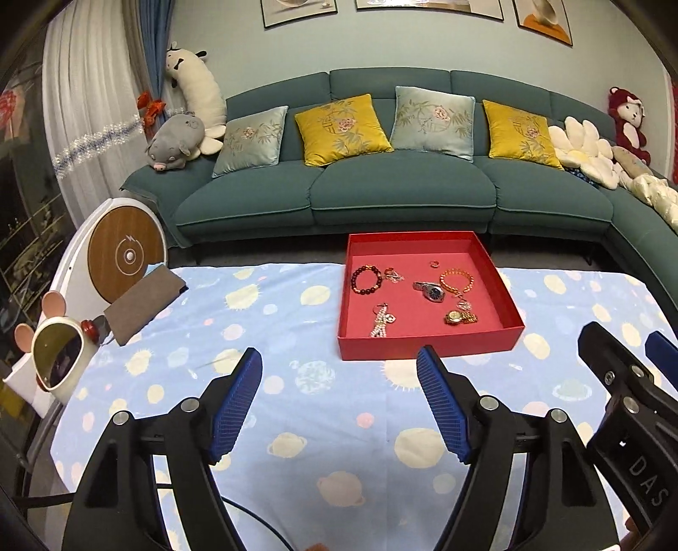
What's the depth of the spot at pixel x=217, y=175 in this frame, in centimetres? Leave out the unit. 125.7
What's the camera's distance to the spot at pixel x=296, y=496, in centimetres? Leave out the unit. 20.1
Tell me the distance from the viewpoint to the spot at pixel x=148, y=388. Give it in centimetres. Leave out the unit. 30.8
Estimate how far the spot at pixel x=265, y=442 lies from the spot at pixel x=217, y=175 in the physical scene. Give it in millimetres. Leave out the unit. 1411
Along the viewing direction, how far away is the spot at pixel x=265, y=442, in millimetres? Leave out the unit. 252
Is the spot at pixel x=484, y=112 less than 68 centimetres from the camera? Nope
